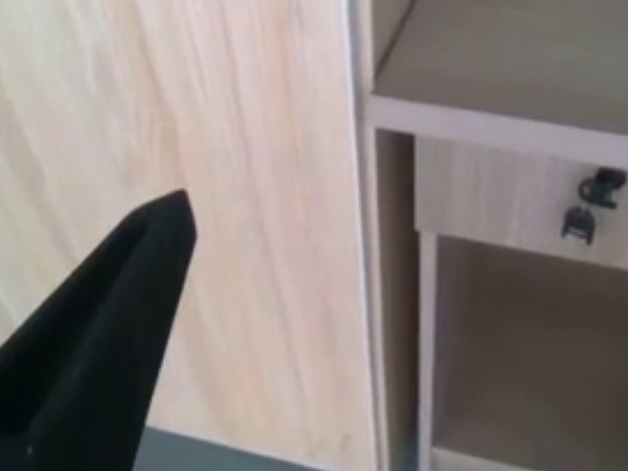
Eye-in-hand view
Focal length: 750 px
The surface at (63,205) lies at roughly 698 millimetres from the camera.
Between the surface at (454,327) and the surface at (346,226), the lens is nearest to the surface at (346,226).
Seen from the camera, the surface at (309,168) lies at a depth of 566 millimetres.
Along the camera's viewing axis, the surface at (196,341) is 803 millimetres out.
